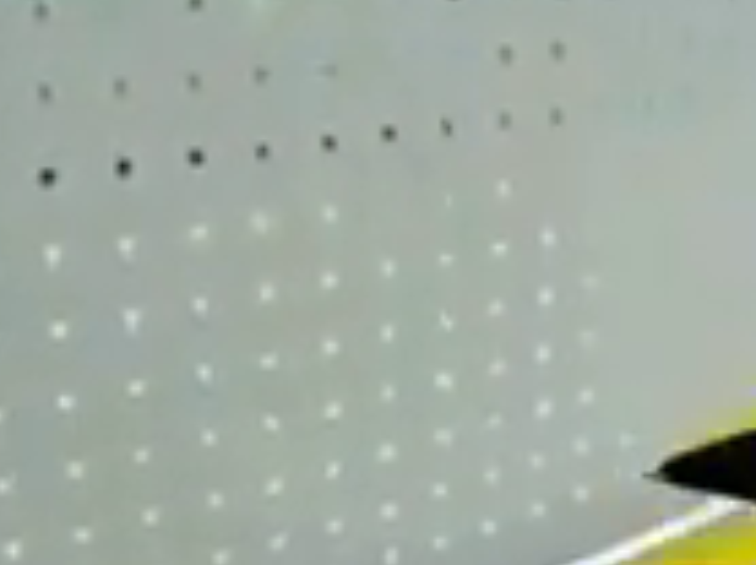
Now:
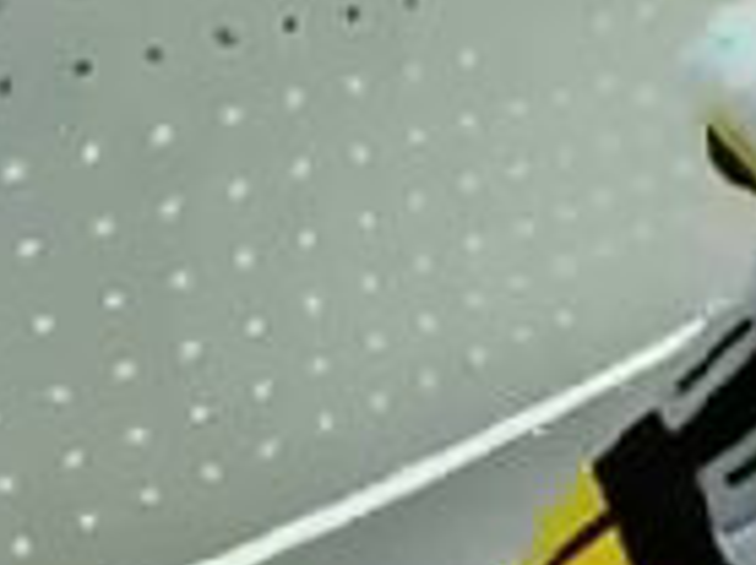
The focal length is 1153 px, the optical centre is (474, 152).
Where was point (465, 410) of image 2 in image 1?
[519, 558]
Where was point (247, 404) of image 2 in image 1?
[320, 537]
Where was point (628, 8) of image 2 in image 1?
[699, 197]
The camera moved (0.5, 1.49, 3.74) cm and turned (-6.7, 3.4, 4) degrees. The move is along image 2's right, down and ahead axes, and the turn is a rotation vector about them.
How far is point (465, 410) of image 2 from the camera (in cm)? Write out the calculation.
In image 1: (519, 558)
Lens distortion: too large to triangulate
Depth by eye ~ 48.5 cm
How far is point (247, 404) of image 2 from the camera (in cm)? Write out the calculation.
In image 1: (320, 537)
Lens distortion: too large to triangulate
Depth by eye ~ 40.8 cm
